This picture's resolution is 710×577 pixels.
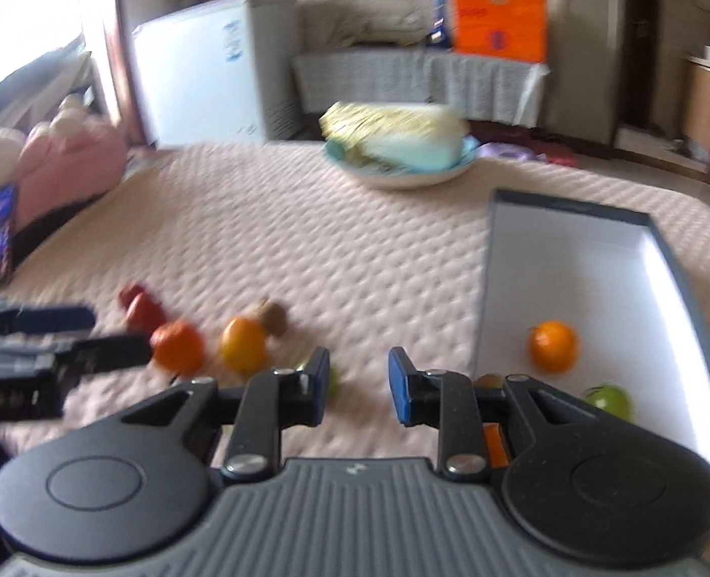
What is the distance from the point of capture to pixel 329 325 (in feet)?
0.890

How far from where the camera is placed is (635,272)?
0.278 meters

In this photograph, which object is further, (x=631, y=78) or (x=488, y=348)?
(x=631, y=78)

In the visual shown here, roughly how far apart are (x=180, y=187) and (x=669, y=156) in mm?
2955

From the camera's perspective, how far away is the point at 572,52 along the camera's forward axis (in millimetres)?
1434

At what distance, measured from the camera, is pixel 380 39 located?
180.9 cm

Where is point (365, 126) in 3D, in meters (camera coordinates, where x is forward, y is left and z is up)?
(0.444, -0.013, 0.205)

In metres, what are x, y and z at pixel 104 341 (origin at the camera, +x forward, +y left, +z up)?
(0.140, 0.112, -0.025)

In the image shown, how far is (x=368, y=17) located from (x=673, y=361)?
2.235 metres

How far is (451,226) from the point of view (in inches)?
14.17

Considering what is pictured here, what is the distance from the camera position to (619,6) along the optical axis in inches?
44.82

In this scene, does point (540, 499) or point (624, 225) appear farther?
point (624, 225)

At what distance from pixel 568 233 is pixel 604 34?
1944mm

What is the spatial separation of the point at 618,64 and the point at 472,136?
100.8cm

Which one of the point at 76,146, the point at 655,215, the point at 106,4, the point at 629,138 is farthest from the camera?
the point at 629,138

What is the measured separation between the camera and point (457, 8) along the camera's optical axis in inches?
49.47

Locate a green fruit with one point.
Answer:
(333, 381)

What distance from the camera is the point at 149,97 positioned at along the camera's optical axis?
1782 mm
